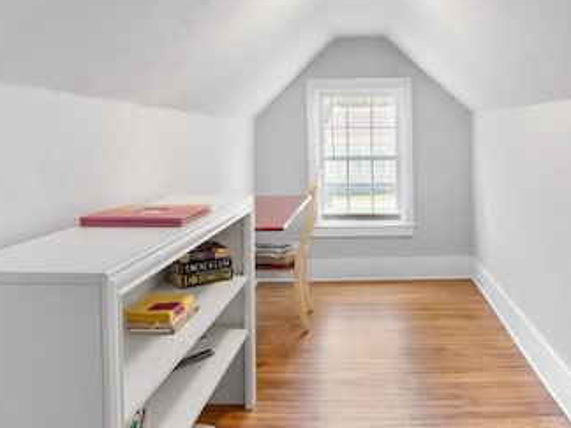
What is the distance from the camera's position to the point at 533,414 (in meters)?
2.94

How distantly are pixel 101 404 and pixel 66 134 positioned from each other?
111 centimetres

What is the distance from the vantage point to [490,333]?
162 inches

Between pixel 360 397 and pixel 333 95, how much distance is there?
3.27m

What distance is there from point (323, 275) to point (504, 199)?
200cm

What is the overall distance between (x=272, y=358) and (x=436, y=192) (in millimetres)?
2565

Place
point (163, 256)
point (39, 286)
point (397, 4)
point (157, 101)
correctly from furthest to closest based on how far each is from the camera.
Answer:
point (397, 4)
point (157, 101)
point (163, 256)
point (39, 286)

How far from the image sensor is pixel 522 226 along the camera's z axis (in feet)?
12.7

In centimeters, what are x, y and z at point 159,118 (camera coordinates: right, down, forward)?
(-65, -50, 333)

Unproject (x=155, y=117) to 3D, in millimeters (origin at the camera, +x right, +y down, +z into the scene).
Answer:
(-653, -500, 3271)

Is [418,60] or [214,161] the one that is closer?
[214,161]

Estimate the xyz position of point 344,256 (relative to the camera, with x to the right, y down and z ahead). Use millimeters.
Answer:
(555, 385, 5817)

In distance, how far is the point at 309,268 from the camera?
578 centimetres

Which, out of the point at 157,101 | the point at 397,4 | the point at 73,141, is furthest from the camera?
the point at 397,4

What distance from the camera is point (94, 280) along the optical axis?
1528mm

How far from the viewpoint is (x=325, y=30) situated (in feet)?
16.1

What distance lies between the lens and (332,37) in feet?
17.9

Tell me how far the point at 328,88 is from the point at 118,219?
3.79 meters

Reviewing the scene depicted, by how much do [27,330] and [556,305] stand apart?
2.61m

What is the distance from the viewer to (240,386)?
3.23 meters

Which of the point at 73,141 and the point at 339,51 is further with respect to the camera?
the point at 339,51

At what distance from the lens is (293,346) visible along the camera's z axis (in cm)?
406

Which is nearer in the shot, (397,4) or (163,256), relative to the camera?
(163,256)
